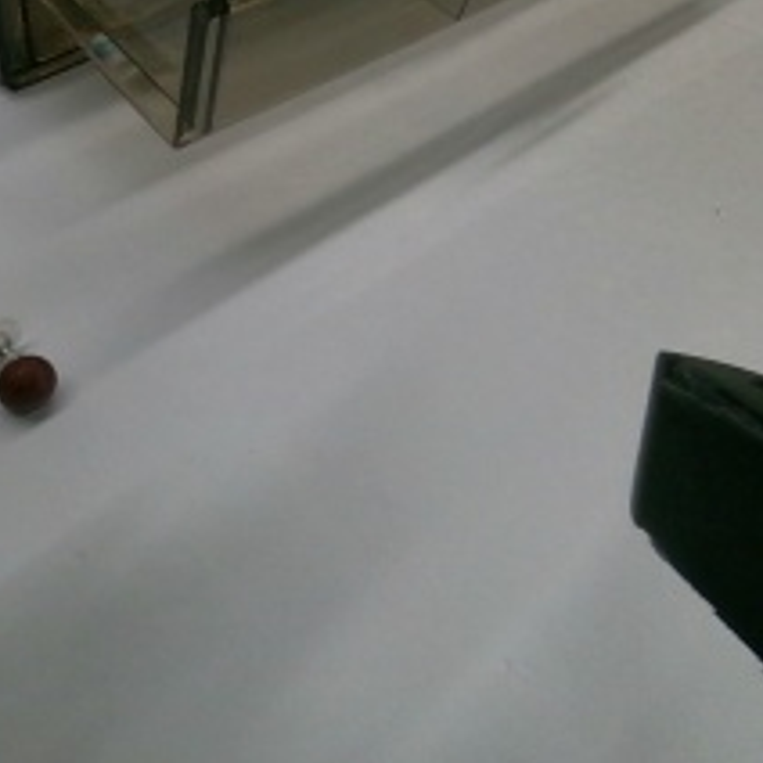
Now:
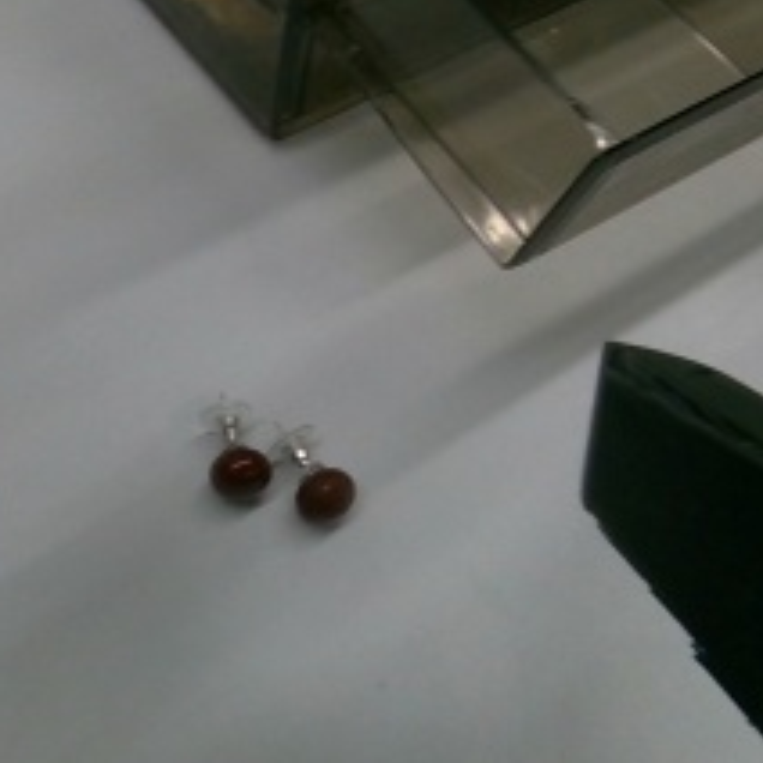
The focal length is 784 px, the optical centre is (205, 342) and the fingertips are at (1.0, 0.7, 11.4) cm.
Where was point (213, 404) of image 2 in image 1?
out of view
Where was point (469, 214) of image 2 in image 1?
[148, 109]
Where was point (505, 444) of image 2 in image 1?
[219, 333]
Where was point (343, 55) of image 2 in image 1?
out of view
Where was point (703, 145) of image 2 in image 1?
[359, 38]
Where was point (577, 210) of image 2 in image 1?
[213, 71]
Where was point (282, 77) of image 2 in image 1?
out of view
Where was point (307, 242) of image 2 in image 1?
[37, 174]
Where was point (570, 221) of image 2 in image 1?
[215, 86]
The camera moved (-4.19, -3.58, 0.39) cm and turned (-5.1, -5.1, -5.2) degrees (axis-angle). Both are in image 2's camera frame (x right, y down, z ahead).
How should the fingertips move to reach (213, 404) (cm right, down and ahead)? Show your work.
Match in image 1: out of view, so can't triangulate
Depth by eye ≈ 15.7 cm
Right of the camera = (x − centre x) × depth ÷ focal length = (213 − 205) × 15.7 ÷ 784 = 0.2 cm
Down from the camera = (y − centre y) × depth ÷ focal length = (404 − 342) × 15.7 ÷ 784 = 1.2 cm
Offset = (right, down, depth) − fingertips = (0.2, 1.2, 15.7) − (1.0, 0.7, 11.4) = (-0.8, 0.5, 4.3) cm
Between the fingers? no
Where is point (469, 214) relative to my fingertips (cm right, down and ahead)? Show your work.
Match in image 1: (148, 109)
Lens distortion: small
Corrected for the turn = (148, 109) rotated by (5.1, 5.1, 5.2) degrees = (242, 30)
Shift in x = 242 − 469 = -227 px
Pixels from centre = 242 − 205 = 37 px
Depth = (focal length × move right − pixels from centre × move ahead) ÷ shift = (784 × (-4.19) − 37 × 0.39) ÷ (-227) = (-3284.96 − 14.43) ÷ (-227) = -3299.39 ÷ (-227) = 14.5 cm
Right of the camera = (x − centre x) × depth ÷ focal length = (469 − 205) × 14.5 ÷ 784 = 4.9 cm
Down from the camera = (y − centre y) × depth ÷ focal length = (214 − 342) × 14.5 ÷ 784 = -2.4 cm
Offset = (right, down, depth) − fingertips = (4.9, -2.4, 14.5) − (1.0, 0.7, 11.4) = (3.9, -3.1, 3.1) cm
Between the fingers? no
